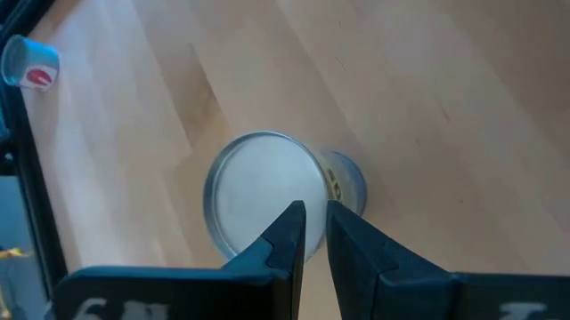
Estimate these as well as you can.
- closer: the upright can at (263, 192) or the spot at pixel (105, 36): upright can at (263, 192)
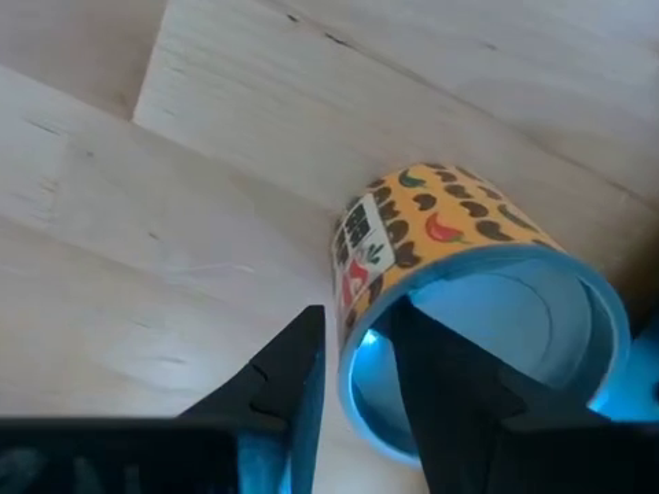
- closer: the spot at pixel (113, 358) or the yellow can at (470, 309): yellow can at (470, 309)
